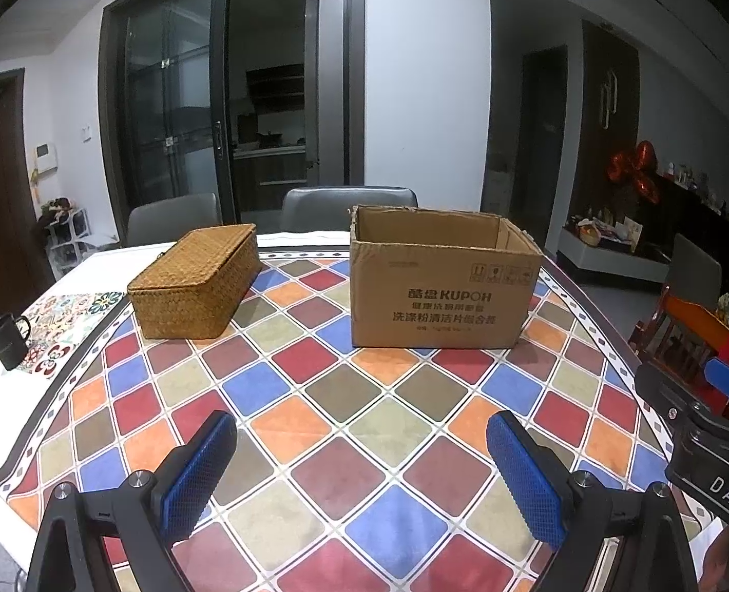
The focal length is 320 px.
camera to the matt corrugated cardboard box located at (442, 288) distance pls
35.7 centimetres.
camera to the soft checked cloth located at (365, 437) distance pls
29.3 centimetres.
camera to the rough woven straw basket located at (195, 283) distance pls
37.9 centimetres.
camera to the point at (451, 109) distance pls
125.0 centimetres.
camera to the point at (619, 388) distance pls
33.0 centimetres.
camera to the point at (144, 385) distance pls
33.7 centimetres.
